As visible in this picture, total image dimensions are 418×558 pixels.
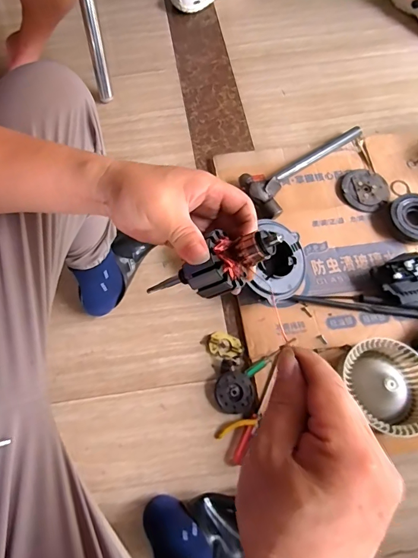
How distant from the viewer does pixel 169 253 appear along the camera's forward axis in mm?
810

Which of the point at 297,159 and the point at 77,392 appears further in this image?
the point at 297,159

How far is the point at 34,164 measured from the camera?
11.76 inches

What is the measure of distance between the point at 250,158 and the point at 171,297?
0.387m

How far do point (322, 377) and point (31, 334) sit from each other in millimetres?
296

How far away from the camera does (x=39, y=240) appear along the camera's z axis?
0.376 m

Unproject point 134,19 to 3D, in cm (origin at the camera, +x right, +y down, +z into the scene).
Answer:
(-23.8, -83.5, 103.0)

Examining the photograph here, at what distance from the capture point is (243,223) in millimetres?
307

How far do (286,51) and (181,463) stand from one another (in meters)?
1.061

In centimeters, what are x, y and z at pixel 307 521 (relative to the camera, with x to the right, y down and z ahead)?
(4.4, 10.9, 20.7)

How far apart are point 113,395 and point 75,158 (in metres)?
0.552

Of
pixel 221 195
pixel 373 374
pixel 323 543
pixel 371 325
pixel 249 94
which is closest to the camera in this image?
pixel 323 543

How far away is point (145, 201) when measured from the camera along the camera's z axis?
26.7cm

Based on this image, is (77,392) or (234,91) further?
(234,91)

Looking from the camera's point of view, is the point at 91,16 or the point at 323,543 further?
the point at 91,16

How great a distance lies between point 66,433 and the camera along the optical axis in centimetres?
72.5

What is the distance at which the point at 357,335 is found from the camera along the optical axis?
0.775 metres

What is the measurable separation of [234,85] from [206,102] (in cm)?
9.9

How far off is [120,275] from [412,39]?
1099 mm

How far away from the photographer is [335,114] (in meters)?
0.939

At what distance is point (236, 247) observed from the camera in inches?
11.11

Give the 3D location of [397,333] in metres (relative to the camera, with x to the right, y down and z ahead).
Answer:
(0.350, 0.087, 0.779)

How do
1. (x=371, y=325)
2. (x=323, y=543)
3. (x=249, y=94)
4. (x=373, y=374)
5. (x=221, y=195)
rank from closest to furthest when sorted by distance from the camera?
1. (x=323, y=543)
2. (x=221, y=195)
3. (x=373, y=374)
4. (x=371, y=325)
5. (x=249, y=94)
